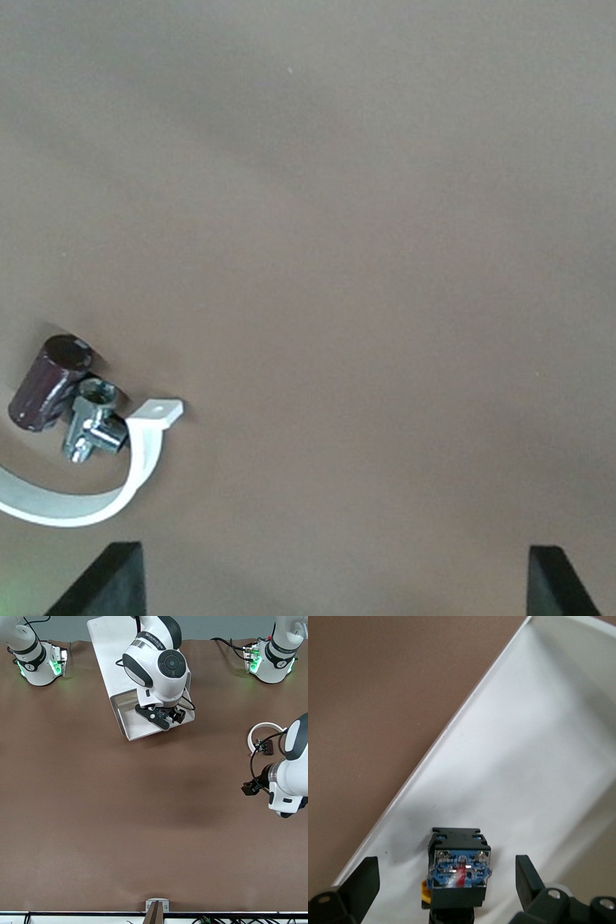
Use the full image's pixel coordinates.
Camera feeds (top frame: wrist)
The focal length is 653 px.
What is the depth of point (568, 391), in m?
0.36
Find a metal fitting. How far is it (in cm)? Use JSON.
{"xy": [89, 423], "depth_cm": 40.3}
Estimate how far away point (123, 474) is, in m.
0.44
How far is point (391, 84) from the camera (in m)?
0.31
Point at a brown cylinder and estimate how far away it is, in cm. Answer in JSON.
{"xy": [51, 380], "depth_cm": 38.4}
